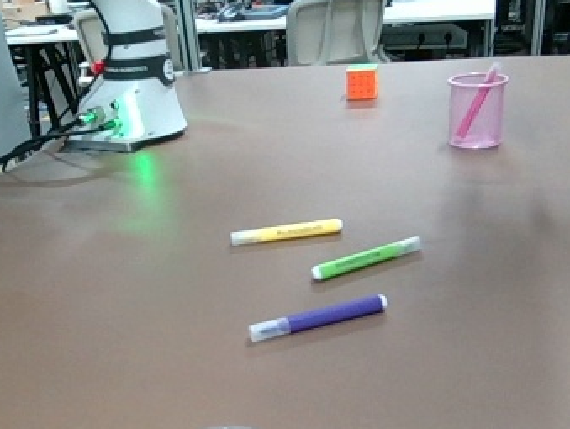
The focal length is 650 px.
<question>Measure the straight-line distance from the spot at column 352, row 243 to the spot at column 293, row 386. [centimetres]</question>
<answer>26.9 cm</answer>
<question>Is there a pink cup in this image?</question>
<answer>yep</answer>
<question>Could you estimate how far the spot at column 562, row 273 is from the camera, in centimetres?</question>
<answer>64.7 cm</answer>
